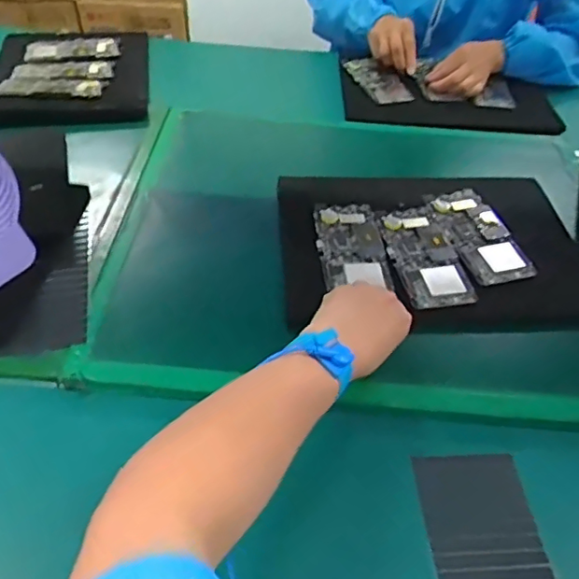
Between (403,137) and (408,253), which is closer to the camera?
(408,253)

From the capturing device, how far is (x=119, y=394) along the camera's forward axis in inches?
21.05

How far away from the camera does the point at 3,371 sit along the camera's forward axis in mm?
541

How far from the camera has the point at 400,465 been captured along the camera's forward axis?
49.3 cm

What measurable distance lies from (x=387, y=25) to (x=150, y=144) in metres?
0.416

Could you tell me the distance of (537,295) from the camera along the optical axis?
59.8 centimetres

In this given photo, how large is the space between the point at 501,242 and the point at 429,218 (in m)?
0.086

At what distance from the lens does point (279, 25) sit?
152.2cm

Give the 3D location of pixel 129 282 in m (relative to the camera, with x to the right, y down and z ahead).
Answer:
(-0.170, -0.007, 0.618)

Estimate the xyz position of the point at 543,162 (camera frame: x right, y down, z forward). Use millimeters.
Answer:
(327, -163, 747)

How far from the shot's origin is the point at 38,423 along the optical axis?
54.0 centimetres

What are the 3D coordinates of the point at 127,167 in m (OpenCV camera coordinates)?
(-0.210, -0.158, 0.752)

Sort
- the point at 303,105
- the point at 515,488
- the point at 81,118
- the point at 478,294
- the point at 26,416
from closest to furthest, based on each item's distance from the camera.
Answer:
the point at 515,488
the point at 26,416
the point at 478,294
the point at 81,118
the point at 303,105

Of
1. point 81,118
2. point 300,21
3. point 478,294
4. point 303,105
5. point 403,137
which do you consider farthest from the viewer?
point 300,21

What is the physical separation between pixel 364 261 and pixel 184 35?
3.635 feet

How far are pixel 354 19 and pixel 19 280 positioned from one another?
698mm

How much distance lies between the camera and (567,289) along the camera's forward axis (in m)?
0.594

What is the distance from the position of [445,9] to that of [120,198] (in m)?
0.680

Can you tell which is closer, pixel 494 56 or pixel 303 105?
pixel 494 56

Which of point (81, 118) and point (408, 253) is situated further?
point (81, 118)

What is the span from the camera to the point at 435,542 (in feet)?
1.484

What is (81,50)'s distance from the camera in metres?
0.952

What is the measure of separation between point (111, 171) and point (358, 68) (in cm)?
44.9
